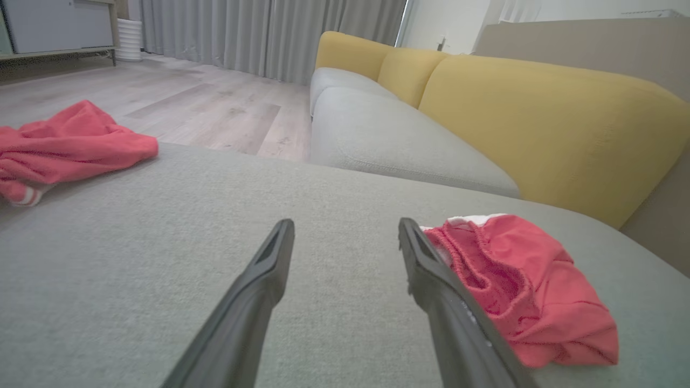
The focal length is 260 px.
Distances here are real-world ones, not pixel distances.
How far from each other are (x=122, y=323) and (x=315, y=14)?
3.730 m

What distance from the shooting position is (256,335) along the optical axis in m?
0.066

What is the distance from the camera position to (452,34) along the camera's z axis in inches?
76.86

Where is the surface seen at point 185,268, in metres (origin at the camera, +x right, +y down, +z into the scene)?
(-0.124, 0.049, 0.201)

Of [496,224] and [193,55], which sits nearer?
[496,224]

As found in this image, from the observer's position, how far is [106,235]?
0.689 ft

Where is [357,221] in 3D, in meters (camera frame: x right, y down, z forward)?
(0.014, 0.018, 0.300)

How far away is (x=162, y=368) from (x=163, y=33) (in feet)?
13.402

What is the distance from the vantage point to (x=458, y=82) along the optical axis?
122.1cm

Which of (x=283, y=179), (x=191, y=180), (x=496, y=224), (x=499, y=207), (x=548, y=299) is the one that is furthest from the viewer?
(x=499, y=207)

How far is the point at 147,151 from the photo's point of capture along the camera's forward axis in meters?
0.321

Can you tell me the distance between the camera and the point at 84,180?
0.266 meters

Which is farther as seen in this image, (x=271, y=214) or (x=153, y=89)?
(x=153, y=89)

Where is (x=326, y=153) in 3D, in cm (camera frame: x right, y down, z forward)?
(-5.1, -14.4, 72.1)

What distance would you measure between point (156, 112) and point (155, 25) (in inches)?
94.87

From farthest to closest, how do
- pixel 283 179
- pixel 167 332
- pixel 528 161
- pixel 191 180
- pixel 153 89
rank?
pixel 153 89
pixel 528 161
pixel 283 179
pixel 191 180
pixel 167 332

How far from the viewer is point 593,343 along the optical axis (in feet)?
0.628

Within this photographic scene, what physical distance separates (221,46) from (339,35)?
1592mm

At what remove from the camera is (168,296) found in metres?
0.179

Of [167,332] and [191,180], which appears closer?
[167,332]

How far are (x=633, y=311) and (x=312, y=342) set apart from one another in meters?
0.366

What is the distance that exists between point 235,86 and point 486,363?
2897mm

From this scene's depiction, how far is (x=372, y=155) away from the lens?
642mm
